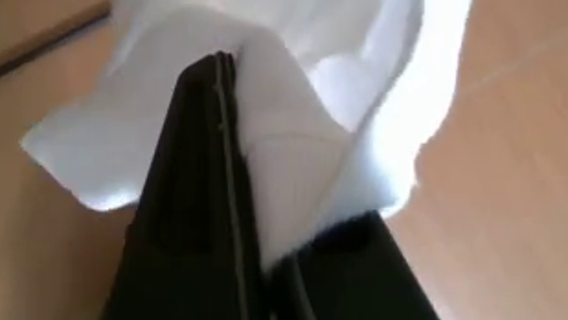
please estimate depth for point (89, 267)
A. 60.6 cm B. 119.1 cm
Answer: B
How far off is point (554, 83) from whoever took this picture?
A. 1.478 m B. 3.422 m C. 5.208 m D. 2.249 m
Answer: A
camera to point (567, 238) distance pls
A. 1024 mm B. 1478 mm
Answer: B
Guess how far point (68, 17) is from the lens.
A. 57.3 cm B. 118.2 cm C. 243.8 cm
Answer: B
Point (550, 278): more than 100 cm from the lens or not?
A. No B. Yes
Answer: B
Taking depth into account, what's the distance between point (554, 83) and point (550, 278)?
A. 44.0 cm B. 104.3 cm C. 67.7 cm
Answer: A
